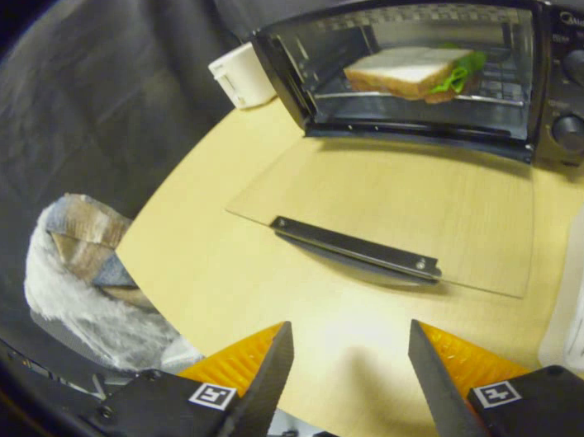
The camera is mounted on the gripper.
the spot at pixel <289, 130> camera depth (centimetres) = 44.3
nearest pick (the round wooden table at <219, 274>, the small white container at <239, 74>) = round wooden table
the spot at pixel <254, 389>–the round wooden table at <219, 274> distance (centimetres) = 26.8
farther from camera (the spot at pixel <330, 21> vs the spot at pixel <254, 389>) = spot at pixel <330, 21>
